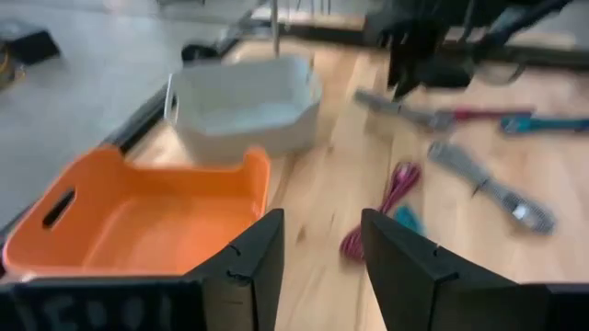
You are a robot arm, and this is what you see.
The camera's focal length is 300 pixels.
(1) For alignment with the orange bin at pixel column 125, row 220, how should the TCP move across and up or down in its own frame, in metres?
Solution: Left: 0.207m, then down: 0.116m.
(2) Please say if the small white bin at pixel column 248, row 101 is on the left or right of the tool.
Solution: Left.
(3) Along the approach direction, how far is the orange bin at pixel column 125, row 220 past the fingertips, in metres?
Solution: About 0.200m.
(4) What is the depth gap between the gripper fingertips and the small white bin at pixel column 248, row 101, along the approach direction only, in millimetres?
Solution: About 397mm.
